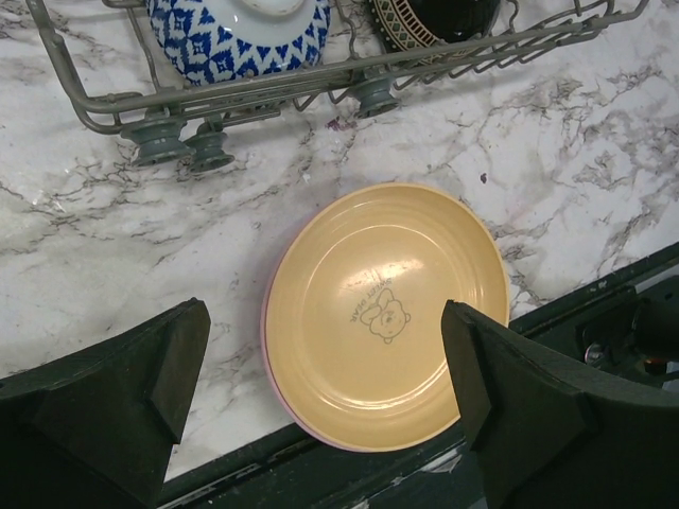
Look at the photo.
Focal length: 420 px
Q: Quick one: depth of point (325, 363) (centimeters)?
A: 30.8 cm
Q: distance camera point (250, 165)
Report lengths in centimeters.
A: 29.3 cm
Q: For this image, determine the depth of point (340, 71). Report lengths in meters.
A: 0.218 m
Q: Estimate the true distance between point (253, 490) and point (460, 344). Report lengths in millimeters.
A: 246 mm
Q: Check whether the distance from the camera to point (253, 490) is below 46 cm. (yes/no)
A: yes
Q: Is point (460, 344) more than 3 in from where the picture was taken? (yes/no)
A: yes
